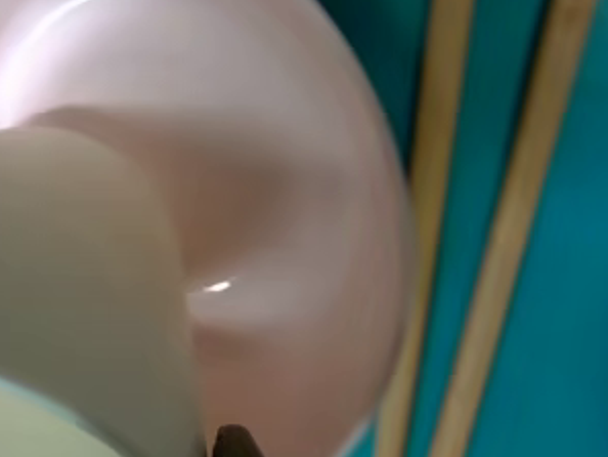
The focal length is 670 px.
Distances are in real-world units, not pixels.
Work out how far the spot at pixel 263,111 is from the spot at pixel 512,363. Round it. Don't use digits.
Eight centimetres.
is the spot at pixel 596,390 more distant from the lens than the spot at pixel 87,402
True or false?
True.
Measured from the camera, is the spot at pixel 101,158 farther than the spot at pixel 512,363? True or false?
False.
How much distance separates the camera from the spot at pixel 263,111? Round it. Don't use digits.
Thirteen centimetres.
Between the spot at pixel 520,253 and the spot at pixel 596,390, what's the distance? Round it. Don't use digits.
Three centimetres.
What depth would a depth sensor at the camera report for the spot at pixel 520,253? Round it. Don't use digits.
Fourteen centimetres.
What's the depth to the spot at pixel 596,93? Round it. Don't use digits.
Thirteen centimetres.
